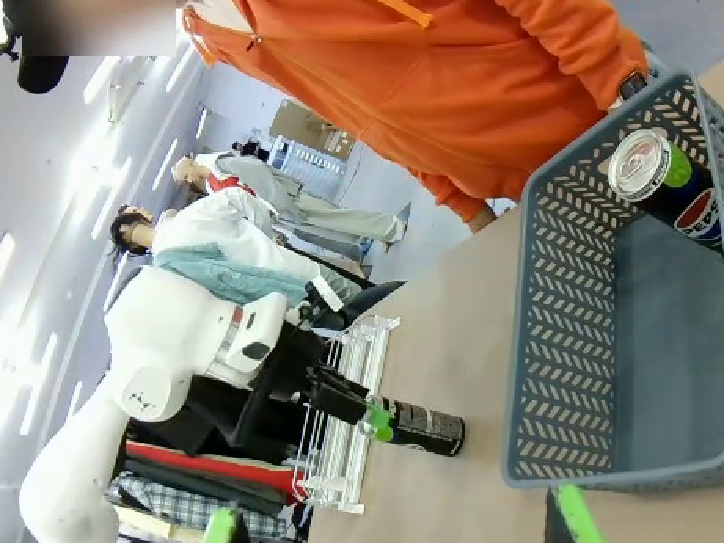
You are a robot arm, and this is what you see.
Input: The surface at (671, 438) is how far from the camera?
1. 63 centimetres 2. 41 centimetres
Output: 2. 41 centimetres
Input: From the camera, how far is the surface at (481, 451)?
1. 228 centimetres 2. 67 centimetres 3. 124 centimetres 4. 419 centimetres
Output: 2. 67 centimetres
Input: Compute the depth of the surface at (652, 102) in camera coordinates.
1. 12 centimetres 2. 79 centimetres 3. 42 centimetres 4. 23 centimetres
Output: 3. 42 centimetres
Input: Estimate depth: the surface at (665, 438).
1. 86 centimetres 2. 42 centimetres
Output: 2. 42 centimetres
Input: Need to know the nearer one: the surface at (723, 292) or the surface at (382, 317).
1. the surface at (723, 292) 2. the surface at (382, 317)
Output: 1. the surface at (723, 292)
